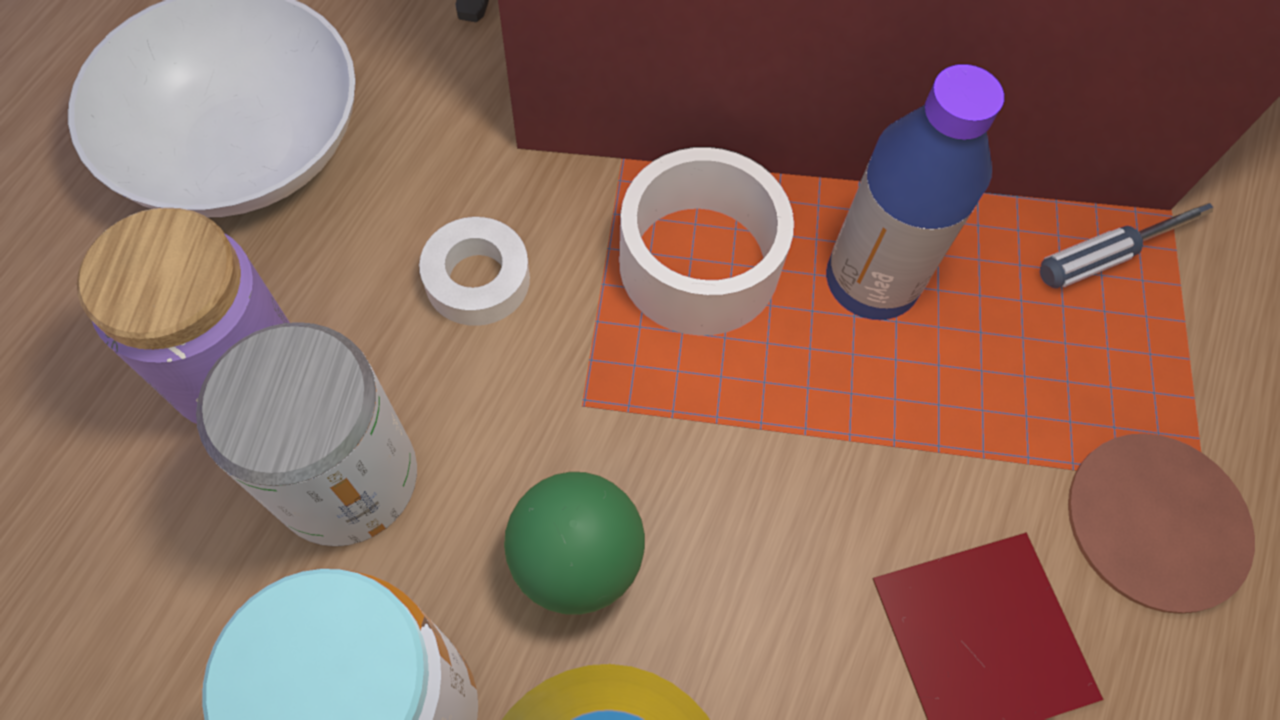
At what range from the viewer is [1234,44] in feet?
1.54

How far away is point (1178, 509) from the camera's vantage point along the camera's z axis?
511mm

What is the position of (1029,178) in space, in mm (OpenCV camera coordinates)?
(231, -107, 578)

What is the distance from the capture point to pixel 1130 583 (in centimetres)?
49.4

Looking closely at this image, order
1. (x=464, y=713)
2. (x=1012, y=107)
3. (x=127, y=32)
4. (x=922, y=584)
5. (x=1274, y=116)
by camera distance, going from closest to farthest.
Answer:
(x=464, y=713) < (x=922, y=584) < (x=1012, y=107) < (x=127, y=32) < (x=1274, y=116)

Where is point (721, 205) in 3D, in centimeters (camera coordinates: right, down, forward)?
(4.8, -9.1, 57.6)

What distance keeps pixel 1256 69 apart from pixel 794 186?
241 millimetres

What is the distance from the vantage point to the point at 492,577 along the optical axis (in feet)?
1.60

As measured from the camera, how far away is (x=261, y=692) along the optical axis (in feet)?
1.08

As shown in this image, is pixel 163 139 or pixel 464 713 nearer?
pixel 464 713

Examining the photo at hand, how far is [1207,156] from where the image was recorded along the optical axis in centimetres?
54.6

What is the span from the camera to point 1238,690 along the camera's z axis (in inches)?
18.86

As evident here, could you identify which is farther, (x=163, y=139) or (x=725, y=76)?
(x=163, y=139)

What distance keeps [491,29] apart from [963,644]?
46.5 centimetres

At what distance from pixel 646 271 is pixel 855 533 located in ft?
0.57

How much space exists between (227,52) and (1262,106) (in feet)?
1.93

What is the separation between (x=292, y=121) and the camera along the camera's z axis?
1.952 feet
